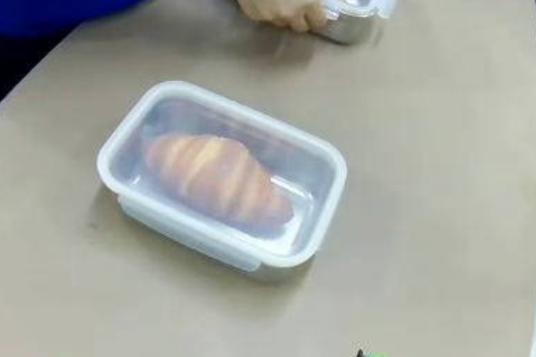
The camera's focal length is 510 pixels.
Q1. What's the minimum gripper opening that fits around the croissant?
A1. My estimate is 6.9 cm.

Q2. Straight-line distance, the container at (303,166) to the croissant at (210,170)?
A2. 8.6 cm

Q3. Length of the croissant (longest side)?
A3. Roughly 14.2 cm at its longest.

